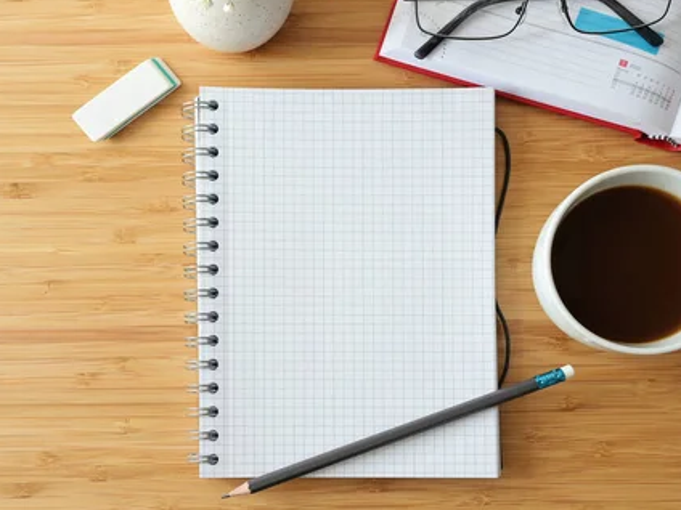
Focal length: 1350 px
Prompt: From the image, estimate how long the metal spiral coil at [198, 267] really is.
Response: About 19.0 cm.

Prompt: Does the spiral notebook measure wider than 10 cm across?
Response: Yes.

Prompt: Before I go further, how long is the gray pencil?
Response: About 18.9 cm.

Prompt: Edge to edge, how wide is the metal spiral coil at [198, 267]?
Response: About 1.5 cm.

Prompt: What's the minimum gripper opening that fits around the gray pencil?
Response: About 0.6 cm.

